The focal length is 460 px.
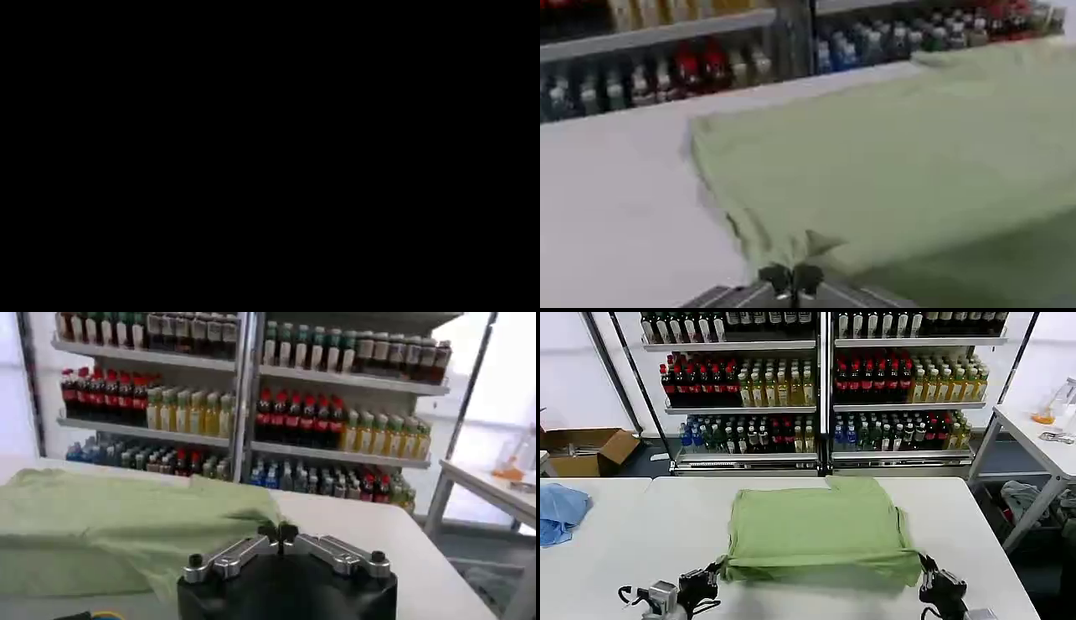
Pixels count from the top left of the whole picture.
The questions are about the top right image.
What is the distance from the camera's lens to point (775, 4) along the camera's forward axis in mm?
1246

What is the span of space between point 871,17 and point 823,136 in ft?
3.934

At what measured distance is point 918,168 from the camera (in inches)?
16.07

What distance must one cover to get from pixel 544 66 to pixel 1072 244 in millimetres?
1435

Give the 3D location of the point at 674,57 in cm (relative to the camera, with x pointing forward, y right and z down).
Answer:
(137.0, -41.1, -29.5)

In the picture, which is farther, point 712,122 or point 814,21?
point 814,21

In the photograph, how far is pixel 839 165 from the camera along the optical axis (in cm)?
42.4

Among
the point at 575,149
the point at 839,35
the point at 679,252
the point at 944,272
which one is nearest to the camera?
the point at 944,272

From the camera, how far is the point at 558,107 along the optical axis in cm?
119.1

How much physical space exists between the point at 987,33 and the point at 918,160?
4.120 feet

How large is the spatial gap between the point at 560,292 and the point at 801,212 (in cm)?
18.8

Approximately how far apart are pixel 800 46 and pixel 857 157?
2.885ft

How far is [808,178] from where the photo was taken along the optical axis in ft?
1.339

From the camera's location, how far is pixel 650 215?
0.384 metres

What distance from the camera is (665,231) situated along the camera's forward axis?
36.8 cm

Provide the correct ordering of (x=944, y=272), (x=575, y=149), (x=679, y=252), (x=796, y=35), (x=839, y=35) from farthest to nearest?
(x=839, y=35)
(x=796, y=35)
(x=575, y=149)
(x=679, y=252)
(x=944, y=272)

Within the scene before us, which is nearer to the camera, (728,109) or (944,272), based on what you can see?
(944,272)

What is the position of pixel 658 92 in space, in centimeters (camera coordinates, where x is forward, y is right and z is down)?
(126.4, -42.3, -17.5)

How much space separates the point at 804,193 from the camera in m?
0.387

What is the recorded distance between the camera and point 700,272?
32.7 cm

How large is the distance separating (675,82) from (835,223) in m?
1.061

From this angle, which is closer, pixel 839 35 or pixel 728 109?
pixel 728 109

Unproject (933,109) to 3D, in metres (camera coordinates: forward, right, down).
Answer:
(0.506, 0.132, -0.048)
